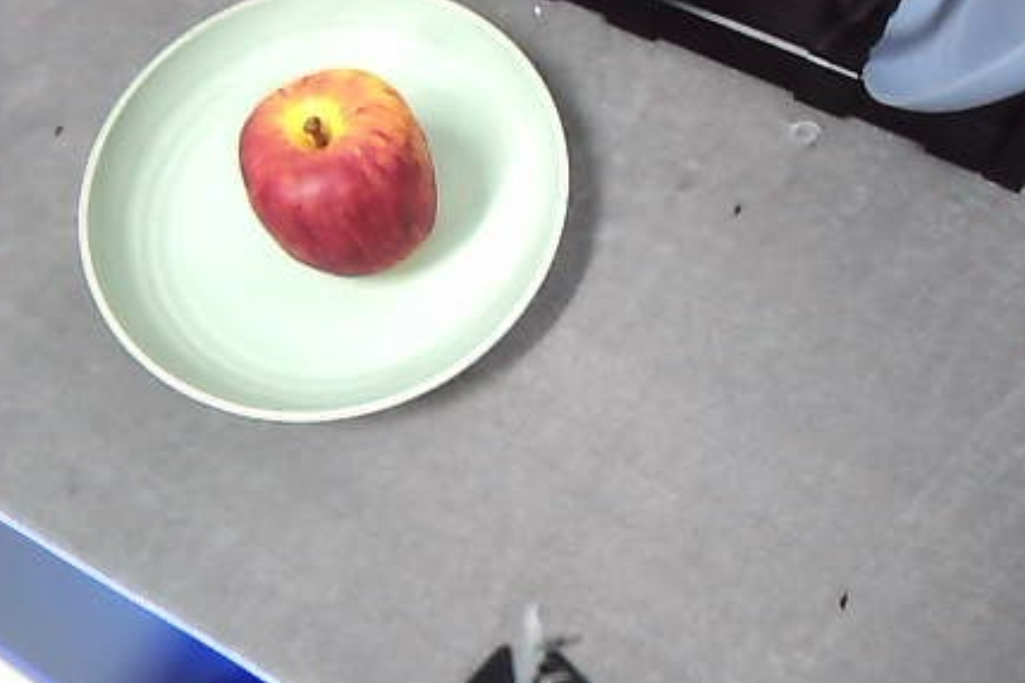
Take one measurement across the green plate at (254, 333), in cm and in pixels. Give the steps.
True span ≈ 19.6 cm
Edge pixels: (82, 200), (565, 200)
Span in pixels = 565 − 82 = 483 px
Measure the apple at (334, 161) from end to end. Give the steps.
True span ≈ 7.3 cm
Edge pixels: (294, 81), (386, 265)
Span in pixels = √((386 − 294)² + (265 − 81)²) = 206 px
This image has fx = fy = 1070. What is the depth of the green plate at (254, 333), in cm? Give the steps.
Depth = focal length × true span / span in pixels = 1070 × 19.6 / 483 = 43.4 cm
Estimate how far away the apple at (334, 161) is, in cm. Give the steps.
Depth = focal length × true span / span in pixels = 1070 × 7.3 / 206 = 37.9 cm
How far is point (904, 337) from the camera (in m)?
0.418
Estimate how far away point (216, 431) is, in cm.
43.2
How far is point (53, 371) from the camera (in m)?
0.446
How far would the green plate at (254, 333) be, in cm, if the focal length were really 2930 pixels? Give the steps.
Depth = focal length × true span / span in pixels = 2930 × 19.6 / 483 = 118.9 cm
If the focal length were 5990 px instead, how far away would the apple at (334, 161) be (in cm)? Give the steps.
Depth = focal length × true span / span in pixels = 5990 × 7.3 / 206 = 212.3 cm
